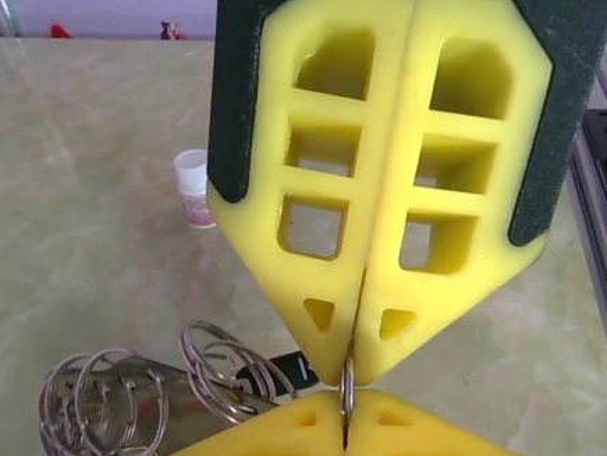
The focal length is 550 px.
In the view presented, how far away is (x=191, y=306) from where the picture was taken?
1.107 feet

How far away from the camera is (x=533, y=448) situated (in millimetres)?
247

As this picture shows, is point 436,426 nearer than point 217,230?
Yes

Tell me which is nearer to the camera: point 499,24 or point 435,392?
point 499,24

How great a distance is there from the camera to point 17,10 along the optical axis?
2.586 feet

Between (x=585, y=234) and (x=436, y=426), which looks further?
(x=585, y=234)

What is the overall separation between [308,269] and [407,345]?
2.0cm

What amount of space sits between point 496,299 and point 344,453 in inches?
10.74

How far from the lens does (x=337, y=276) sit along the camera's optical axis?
0.082 metres

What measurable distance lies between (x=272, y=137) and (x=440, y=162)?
0.027 meters

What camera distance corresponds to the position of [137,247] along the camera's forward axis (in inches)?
15.21

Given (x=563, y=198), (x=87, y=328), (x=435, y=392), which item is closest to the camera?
(x=435, y=392)

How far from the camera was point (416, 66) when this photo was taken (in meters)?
0.072

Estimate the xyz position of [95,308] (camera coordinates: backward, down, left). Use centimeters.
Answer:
(-34.3, 4.9, 12.7)

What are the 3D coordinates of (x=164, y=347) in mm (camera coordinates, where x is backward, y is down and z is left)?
(-314, 67, 78)

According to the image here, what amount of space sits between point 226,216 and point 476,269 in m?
0.038

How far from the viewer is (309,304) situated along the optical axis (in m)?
0.086

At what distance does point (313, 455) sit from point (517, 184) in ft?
0.150

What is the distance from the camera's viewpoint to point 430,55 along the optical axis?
71 millimetres

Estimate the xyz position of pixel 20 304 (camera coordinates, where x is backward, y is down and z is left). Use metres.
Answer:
(-0.352, 0.048, 0.176)

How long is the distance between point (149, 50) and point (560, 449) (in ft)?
2.044

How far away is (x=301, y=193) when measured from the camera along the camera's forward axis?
0.079 m

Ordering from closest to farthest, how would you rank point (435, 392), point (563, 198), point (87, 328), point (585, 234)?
point (435, 392) < point (87, 328) < point (585, 234) < point (563, 198)
